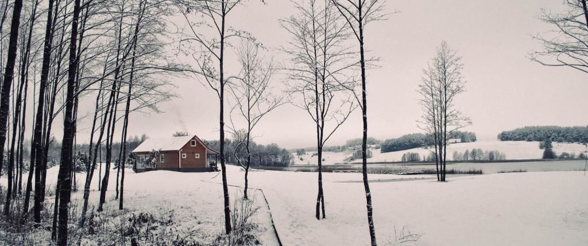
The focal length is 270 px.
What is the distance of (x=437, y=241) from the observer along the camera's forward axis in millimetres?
7852

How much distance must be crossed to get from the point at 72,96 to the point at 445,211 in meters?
12.5

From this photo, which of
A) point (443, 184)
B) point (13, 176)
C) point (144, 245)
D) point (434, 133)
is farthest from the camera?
point (434, 133)

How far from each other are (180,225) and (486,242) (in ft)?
30.9

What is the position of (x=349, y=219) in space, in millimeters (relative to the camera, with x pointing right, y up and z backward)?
(2112, -3649, -10297)

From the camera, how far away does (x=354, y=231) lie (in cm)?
891

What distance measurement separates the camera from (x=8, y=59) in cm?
452

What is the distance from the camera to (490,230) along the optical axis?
8617 mm

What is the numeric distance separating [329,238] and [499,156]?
9170 cm

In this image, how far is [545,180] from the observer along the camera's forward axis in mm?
14711

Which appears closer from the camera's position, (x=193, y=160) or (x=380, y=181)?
(x=380, y=181)

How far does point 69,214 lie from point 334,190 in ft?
45.3

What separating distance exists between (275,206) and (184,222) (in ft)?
14.2

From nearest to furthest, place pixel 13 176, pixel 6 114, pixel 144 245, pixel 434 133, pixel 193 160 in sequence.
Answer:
pixel 6 114, pixel 144 245, pixel 13 176, pixel 434 133, pixel 193 160

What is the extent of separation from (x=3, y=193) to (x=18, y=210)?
8.81m

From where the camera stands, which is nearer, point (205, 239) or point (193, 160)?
point (205, 239)

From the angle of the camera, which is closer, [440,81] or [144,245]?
[144,245]

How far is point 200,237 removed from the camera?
7875mm

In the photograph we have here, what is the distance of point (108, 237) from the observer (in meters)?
7.64

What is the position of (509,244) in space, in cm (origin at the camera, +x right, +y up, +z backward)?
(587, -331, -745)

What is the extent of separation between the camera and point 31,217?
857 centimetres

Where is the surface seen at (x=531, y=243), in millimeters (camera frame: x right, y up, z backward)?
(6520, -3303, -7496)

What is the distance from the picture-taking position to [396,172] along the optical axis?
39688 millimetres
